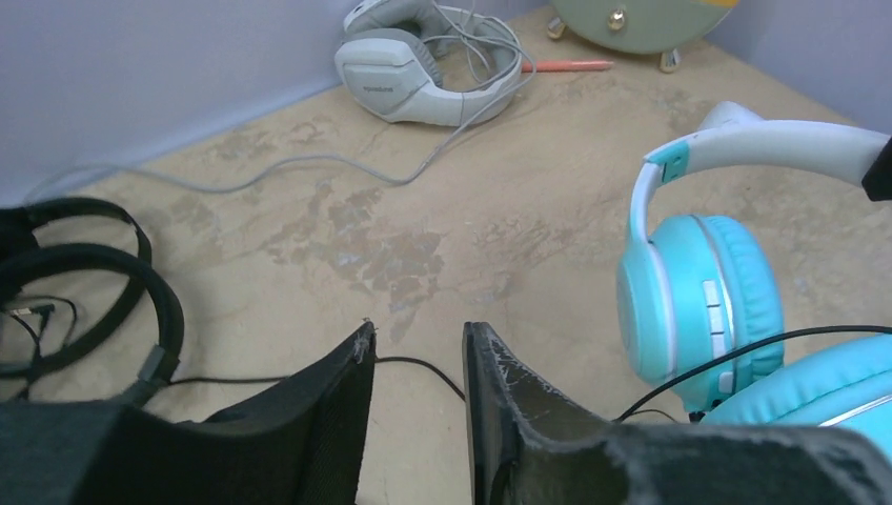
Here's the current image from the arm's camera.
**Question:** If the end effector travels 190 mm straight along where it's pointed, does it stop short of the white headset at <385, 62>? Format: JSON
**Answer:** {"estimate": true}

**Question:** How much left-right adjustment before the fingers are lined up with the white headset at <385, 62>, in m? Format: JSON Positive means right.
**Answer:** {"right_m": -0.060}

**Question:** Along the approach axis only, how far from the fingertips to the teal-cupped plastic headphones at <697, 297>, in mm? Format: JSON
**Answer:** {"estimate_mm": 26}

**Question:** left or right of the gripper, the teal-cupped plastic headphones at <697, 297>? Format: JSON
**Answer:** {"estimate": "right"}

